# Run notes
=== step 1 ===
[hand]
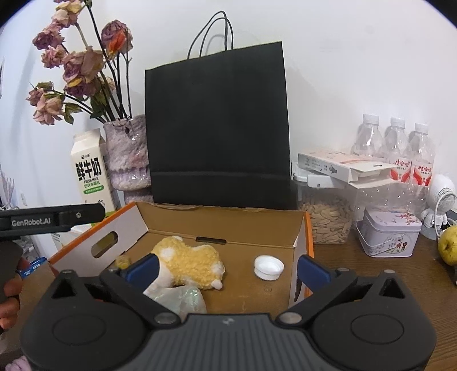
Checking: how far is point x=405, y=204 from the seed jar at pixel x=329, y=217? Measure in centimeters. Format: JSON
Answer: {"value_cm": 18.5}
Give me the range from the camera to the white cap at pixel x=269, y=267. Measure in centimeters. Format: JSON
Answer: {"value_cm": 28.1}
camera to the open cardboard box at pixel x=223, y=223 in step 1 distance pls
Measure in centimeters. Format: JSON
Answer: {"value_cm": 35.8}
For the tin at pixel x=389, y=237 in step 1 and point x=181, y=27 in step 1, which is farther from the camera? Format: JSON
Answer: {"value": "point x=181, y=27 in step 1"}
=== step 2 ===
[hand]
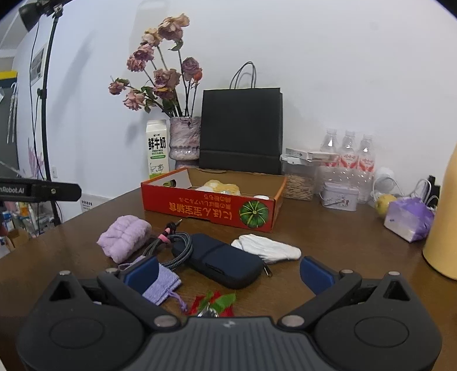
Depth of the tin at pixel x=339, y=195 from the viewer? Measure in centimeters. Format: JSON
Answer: {"value_cm": 54.6}
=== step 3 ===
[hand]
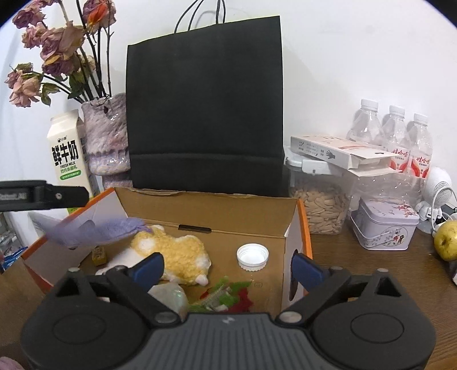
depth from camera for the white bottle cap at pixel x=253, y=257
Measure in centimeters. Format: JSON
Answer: {"value_cm": 26.2}
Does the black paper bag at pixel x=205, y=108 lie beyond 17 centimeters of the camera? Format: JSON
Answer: {"value": true}
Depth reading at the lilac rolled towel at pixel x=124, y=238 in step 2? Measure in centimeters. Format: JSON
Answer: {"value_cm": 31.4}
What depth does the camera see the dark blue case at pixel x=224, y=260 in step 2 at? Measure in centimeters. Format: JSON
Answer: {"value_cm": 28.5}
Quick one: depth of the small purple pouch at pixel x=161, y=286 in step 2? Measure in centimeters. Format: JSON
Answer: {"value_cm": 24.4}
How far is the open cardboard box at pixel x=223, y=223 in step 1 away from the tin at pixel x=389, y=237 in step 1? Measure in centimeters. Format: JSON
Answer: {"value_cm": 28.0}
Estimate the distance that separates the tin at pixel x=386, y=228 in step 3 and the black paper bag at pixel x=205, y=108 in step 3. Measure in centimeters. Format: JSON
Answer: {"value_cm": 31.7}
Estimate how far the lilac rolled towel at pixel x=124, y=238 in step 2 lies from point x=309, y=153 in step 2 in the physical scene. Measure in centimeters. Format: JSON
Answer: {"value_cm": 47.1}
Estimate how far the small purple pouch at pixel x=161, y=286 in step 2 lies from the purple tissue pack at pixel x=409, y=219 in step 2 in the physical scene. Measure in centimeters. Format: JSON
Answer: {"value_cm": 51.8}
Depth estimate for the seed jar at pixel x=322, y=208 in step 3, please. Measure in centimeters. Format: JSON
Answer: {"value_cm": 30.0}
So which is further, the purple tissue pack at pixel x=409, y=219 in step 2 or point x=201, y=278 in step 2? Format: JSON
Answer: {"value": "purple tissue pack at pixel x=409, y=219 in step 2"}
